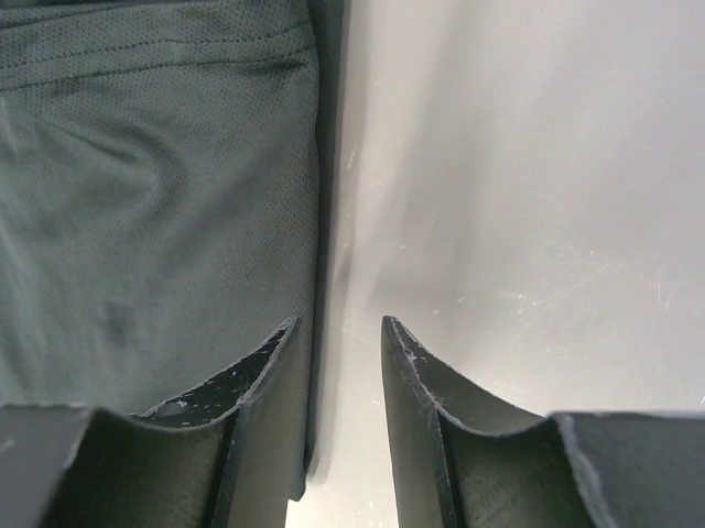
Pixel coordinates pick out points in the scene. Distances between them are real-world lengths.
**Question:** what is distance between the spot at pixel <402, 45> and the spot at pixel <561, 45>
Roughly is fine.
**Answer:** roughly 5 centimeters

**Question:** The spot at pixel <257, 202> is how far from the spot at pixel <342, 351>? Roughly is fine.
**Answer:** It comes to 7 centimeters.

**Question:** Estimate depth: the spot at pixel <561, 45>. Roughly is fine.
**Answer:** I'd say 13 centimeters.

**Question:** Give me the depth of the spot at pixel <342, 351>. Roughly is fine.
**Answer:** Somewhere near 18 centimeters.

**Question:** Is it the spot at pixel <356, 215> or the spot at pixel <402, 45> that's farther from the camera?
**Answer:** The more distant is the spot at pixel <356, 215>.

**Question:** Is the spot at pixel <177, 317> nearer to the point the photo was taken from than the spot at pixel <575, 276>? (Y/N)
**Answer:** N

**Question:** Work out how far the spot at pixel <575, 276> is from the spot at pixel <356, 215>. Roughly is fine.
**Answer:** I'd say 8 centimeters.

